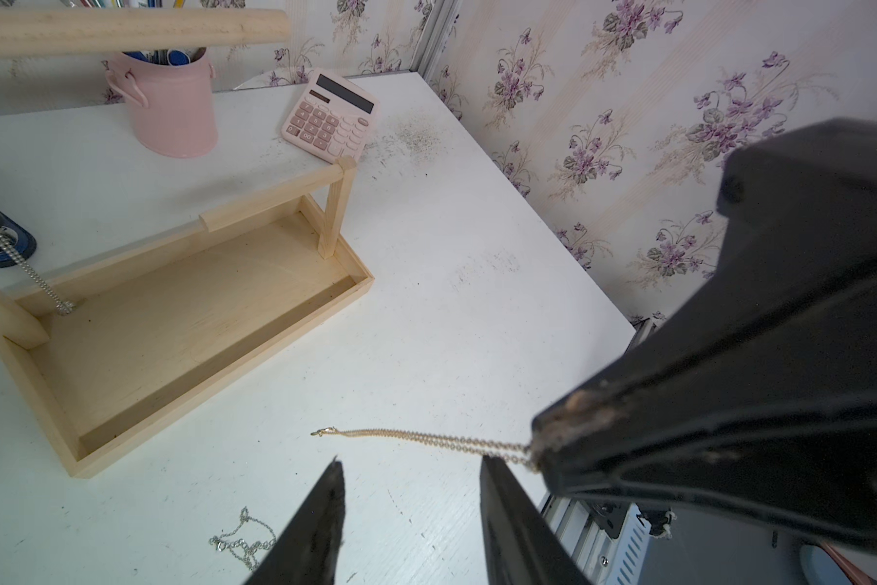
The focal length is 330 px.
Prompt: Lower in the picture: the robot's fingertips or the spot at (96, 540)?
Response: the spot at (96, 540)

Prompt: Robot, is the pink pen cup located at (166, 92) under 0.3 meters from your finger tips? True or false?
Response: false

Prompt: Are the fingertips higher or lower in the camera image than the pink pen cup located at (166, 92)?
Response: lower

